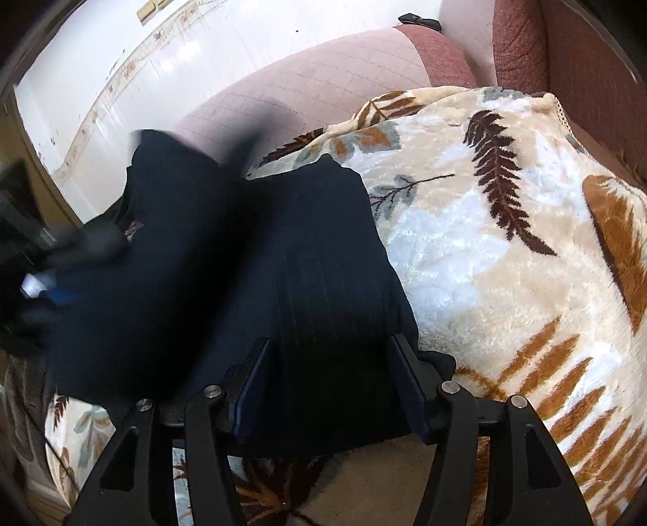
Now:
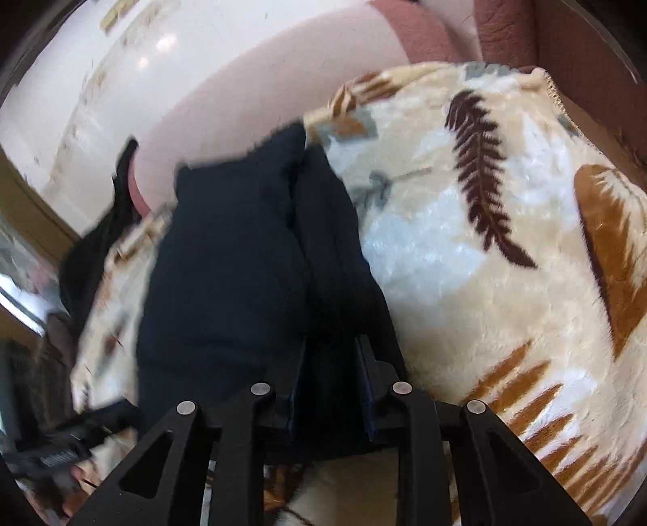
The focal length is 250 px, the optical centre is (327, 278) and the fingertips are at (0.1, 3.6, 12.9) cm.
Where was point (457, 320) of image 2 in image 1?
[490, 297]
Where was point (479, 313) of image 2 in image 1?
[509, 291]
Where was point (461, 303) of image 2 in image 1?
[492, 283]
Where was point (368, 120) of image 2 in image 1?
[392, 133]
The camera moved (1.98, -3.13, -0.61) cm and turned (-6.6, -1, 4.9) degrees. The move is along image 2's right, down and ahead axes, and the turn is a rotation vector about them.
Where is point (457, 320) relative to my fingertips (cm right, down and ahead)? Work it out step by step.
In image 1: (490, 297)
Lens distortion: large, but it has little effect on this depth
Without the rotation = (490, 297) rotated by (6.6, 1, -4.9) degrees = (496, 254)
Parallax in y = 254 - 320 = -66 px
Pixels from centre = 254 - 278 = -24 px
Depth = (focal length * move down - pixels from centre * move ahead) / parallax = (250 * (-3.13) - (-24) * (-0.61)) / (-66) = (-782.5 - 14.64) / (-66) = -797.14 / (-66) = 12.1 cm
Right of the camera ≈ 7.0 cm
Down from the camera ≈ 2.3 cm
From the fingertips = (right, down, depth) - fingertips = (7.0, 2.3, 12.1) - (0.1, 3.6, 12.9) = (6.9, -1.3, -0.8) cm
Would closing now pinch that exact spot? no
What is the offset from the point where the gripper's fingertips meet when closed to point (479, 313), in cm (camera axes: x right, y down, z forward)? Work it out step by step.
In image 1: (509, 291)
Lens distortion: too large to triangulate
Depth ≈ 11.0 cm
Right of the camera ≈ 7.8 cm
Down from the camera ≈ 1.8 cm
From the fingertips = (right, down, depth) - fingertips = (7.8, 1.8, 11.0) - (0.1, 3.6, 12.9) = (7.7, -1.8, -1.9) cm
Would closing now pinch that exact spot? no
